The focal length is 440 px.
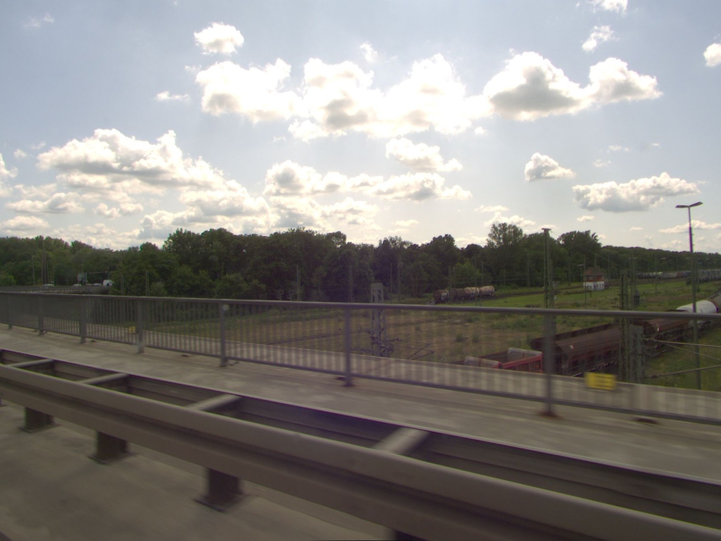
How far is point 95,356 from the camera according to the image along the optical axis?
7.81 m

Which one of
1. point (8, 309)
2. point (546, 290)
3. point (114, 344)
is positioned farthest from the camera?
point (546, 290)

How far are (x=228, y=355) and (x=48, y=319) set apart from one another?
261 inches

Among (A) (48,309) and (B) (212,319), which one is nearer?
(B) (212,319)

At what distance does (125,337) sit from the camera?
847 cm

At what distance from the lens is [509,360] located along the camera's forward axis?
3527 cm

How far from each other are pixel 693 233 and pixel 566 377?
16452 mm

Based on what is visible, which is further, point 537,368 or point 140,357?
point 537,368

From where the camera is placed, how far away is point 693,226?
22.4m

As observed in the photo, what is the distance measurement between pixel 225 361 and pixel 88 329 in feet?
14.6

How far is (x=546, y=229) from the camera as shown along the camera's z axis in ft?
177

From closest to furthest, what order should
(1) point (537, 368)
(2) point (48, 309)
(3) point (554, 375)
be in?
1. (2) point (48, 309)
2. (1) point (537, 368)
3. (3) point (554, 375)

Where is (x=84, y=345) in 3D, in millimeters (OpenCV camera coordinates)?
(-5676, 1480, 9090)

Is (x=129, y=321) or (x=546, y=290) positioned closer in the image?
(x=129, y=321)

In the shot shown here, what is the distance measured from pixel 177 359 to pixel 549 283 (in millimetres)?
53019

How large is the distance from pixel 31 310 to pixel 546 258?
53.3 meters

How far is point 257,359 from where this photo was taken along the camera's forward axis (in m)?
7.23

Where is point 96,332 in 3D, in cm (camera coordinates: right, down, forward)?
(-550, 125, 921)

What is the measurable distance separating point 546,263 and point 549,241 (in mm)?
2529

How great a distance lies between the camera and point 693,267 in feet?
73.0

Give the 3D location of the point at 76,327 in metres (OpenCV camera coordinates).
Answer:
(-6.18, 1.20, 9.64)

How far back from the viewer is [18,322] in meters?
11.9

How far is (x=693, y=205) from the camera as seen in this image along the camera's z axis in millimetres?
22321
